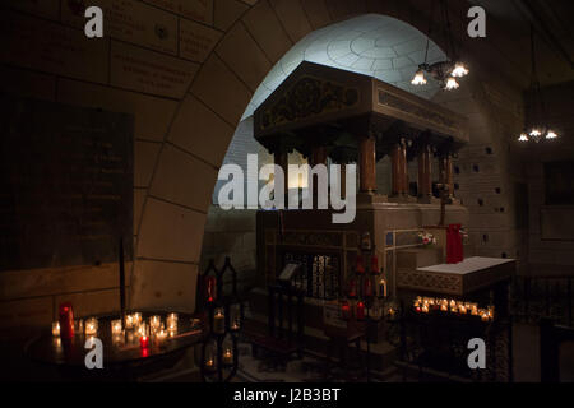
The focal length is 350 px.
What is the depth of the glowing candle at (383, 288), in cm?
517.8
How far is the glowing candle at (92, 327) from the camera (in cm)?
292.6
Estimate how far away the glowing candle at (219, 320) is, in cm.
391.0
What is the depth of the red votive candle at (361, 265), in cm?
527.0
